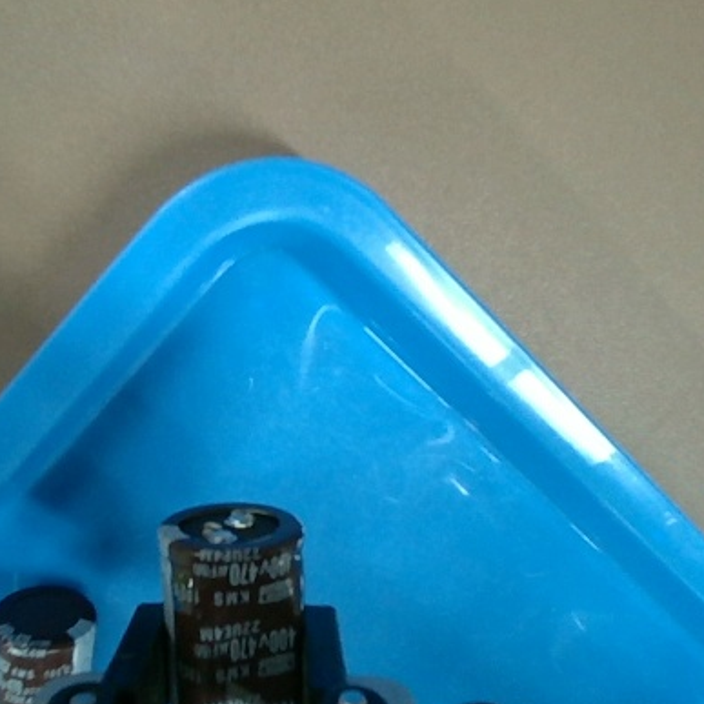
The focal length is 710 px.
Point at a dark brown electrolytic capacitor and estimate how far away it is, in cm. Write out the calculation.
Pixel: (231, 635)
Opposite edges: (169, 669), (302, 661)
Apparent span = sqrt((302 - 169)**2 + (669 - 661)**2) = 133 px
Physical span ~ 2.6 cm
Depth = focal length * physical span / apparent span = 710 * 2.6 / 133 = 13.9 cm
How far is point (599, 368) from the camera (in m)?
0.212
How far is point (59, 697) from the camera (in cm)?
11.9
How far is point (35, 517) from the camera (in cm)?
20.3
